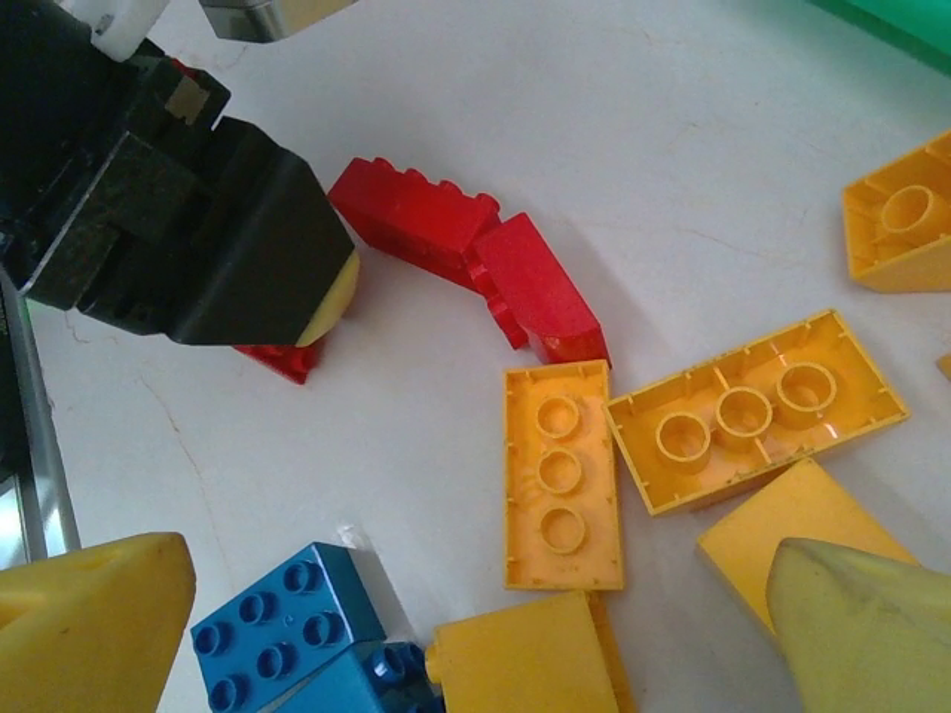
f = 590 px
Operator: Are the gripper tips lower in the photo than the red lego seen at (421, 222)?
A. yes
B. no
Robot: A
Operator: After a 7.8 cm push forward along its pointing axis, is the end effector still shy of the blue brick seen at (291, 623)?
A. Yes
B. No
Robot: B
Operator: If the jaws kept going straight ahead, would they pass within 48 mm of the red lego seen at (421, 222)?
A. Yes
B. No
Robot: A
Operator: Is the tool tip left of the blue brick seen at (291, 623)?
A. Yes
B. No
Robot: B
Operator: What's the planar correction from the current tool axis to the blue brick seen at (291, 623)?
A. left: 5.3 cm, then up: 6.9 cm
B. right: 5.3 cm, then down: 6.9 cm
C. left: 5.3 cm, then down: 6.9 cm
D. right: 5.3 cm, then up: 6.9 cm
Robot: C
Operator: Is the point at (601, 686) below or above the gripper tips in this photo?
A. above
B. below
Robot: B
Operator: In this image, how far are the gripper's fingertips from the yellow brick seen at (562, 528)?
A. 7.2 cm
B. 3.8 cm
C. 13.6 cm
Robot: A
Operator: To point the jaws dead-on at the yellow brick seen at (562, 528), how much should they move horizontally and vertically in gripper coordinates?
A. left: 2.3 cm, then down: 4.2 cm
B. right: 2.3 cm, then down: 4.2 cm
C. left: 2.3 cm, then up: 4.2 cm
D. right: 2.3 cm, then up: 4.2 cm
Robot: B
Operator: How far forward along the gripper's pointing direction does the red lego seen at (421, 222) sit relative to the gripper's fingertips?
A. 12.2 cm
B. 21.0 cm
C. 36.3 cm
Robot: A
